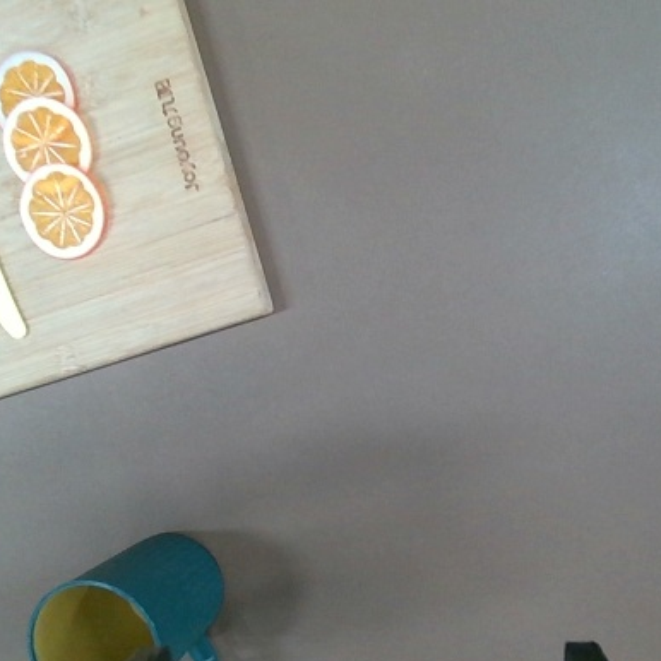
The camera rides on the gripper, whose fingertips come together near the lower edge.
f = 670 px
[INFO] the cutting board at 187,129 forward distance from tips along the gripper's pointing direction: 27 centimetres
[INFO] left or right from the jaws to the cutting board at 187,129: Left
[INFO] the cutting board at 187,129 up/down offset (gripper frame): 21 centimetres up
